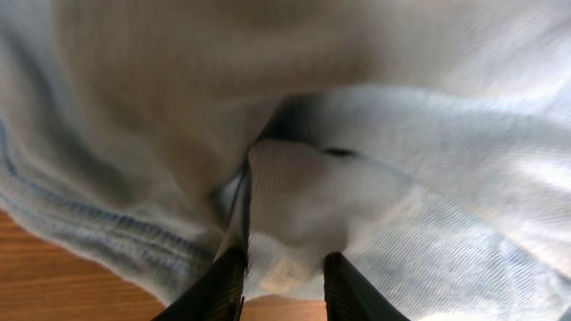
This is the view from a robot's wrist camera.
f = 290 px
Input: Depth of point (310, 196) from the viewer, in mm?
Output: Roughly 83 mm from the viewpoint.
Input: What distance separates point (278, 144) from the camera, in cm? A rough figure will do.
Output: The camera is 8 cm from point (278, 144).
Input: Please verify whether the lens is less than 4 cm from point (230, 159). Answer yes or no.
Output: No
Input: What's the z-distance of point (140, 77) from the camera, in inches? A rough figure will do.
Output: Roughly 3 in from the viewpoint.
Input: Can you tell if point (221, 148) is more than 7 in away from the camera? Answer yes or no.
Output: No
